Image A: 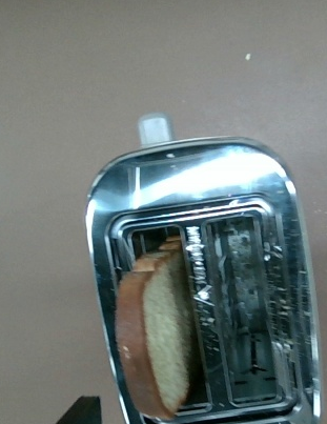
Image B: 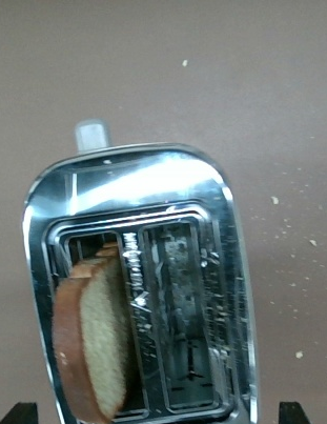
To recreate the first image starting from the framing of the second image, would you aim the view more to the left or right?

left

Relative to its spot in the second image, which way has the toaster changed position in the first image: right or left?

right

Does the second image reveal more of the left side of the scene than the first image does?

no

